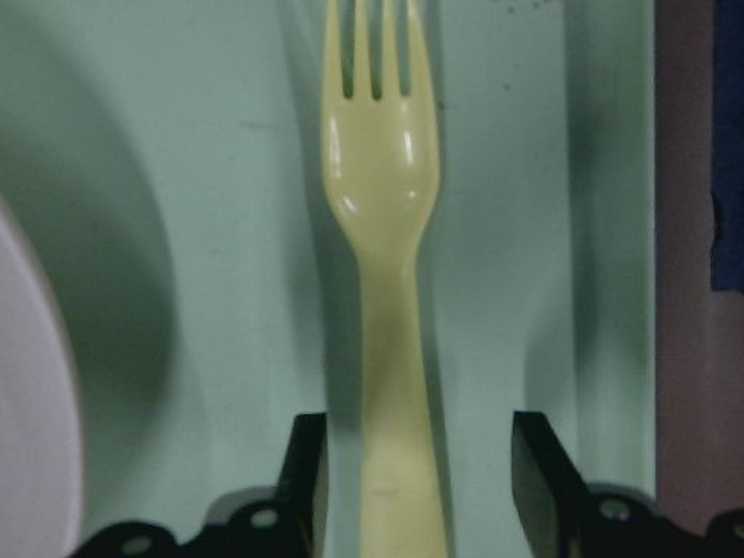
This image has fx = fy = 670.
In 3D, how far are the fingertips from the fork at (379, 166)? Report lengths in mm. Approx. 70 mm
